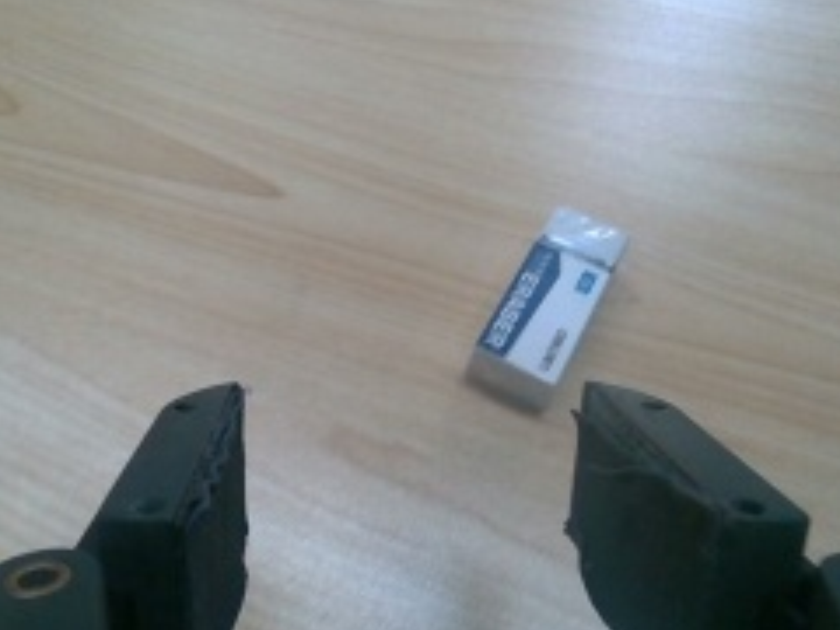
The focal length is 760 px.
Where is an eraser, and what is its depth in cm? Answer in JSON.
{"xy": [547, 306], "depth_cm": 15.2}
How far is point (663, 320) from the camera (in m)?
0.164
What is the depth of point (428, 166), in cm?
18.3
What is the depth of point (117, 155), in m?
0.183
